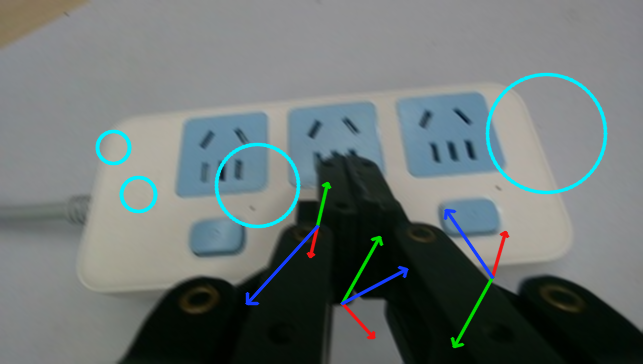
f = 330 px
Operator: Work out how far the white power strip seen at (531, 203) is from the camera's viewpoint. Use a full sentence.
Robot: The depth of the white power strip seen at (531, 203) is 4.3 inches.
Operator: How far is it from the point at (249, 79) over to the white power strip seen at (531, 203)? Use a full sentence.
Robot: The vector from the point at (249, 79) to the white power strip seen at (531, 203) has a length of 5.6 inches.
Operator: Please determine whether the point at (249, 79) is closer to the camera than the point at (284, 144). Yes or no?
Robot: No
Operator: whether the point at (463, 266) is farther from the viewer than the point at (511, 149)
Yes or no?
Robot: No
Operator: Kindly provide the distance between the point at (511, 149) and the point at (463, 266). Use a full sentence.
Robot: In the real scene, the point at (511, 149) and the point at (463, 266) are separated by 2.8 inches, point to point.
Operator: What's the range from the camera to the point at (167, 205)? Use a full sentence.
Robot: Measured from the camera, the point at (167, 205) is 4.6 inches away.
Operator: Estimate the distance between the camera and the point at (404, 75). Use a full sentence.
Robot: The range from the camera to the point at (404, 75) is 6.7 inches.
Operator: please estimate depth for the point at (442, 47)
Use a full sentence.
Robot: The point at (442, 47) is at a depth of 6.9 inches.
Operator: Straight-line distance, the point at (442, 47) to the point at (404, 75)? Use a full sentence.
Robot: The real-world distance between the point at (442, 47) and the point at (404, 75) is approximately 1.1 inches.
